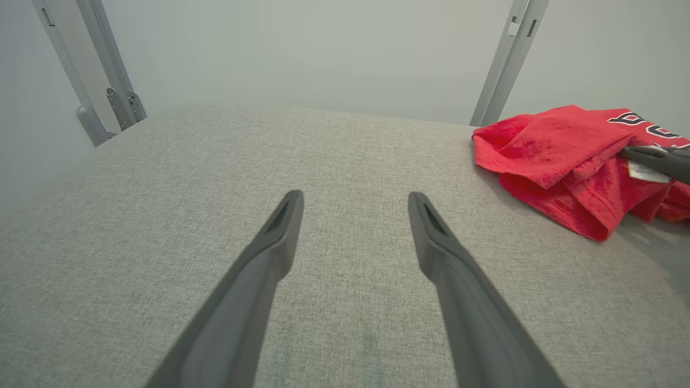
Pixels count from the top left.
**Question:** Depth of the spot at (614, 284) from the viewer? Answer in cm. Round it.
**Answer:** The spot at (614, 284) sits about 19 cm away.

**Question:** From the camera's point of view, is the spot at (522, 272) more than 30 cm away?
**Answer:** No

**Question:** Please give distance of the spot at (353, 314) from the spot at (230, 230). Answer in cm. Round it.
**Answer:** About 12 cm.

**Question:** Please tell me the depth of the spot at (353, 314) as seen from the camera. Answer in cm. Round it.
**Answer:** Roughly 17 cm.

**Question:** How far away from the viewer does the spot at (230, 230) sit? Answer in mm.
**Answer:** About 211 mm.

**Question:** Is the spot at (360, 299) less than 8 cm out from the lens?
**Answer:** No

